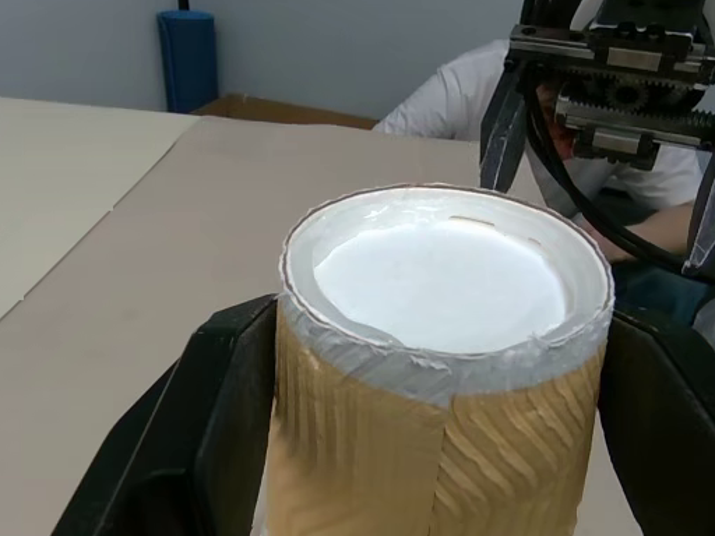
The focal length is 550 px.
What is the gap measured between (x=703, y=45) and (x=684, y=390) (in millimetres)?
161

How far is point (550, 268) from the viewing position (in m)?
0.097

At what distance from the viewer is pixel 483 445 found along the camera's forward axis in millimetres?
73

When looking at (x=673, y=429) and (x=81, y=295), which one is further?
(x=81, y=295)

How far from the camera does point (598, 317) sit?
7.9cm

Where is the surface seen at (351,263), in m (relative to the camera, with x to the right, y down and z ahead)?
(-0.001, -0.001, 0.097)

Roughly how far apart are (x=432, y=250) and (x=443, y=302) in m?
0.018

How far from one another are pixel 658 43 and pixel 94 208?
455mm

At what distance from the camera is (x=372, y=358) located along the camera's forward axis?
72 millimetres

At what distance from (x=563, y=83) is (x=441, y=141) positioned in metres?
0.488

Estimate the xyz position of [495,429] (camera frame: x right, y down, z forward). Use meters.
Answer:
(0.018, 0.022, 0.073)

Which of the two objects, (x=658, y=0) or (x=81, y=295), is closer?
(x=658, y=0)

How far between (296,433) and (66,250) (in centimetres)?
40.8

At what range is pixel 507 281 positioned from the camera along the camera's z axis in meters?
0.094

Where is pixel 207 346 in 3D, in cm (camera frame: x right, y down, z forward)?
(-2.1, 1.1, 7.8)

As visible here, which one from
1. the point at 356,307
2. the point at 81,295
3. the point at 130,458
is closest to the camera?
the point at 130,458

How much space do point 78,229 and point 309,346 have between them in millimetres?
442

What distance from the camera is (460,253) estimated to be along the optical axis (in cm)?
10.2

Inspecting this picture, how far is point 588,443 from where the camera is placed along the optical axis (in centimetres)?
8.7

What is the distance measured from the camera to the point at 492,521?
0.078 meters

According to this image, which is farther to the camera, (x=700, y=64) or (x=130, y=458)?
(x=700, y=64)

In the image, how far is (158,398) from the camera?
0.068 m

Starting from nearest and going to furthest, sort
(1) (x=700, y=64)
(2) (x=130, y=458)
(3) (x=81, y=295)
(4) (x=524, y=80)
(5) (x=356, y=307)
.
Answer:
(2) (x=130, y=458) < (5) (x=356, y=307) < (1) (x=700, y=64) < (4) (x=524, y=80) < (3) (x=81, y=295)
